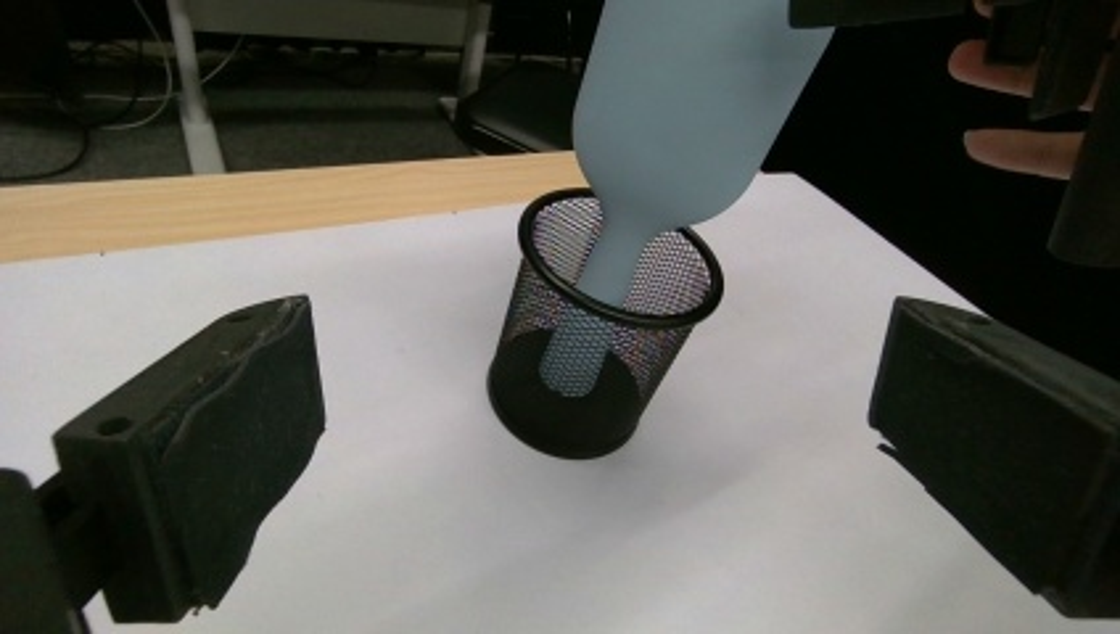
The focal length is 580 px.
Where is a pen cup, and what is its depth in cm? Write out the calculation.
Location: (569, 426)
Opposite edges: (511, 299), (668, 362)
Apparent size = sqrt((668 - 511)**2 + (362 - 299)**2) = 169 px
True size ~ 7.1 cm
Depth = focal length * true size / apparent size = 580 * 7.1 / 169 = 24.4 cm
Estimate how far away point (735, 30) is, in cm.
17.7
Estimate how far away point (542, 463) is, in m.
0.273
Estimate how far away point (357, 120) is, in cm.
170.3
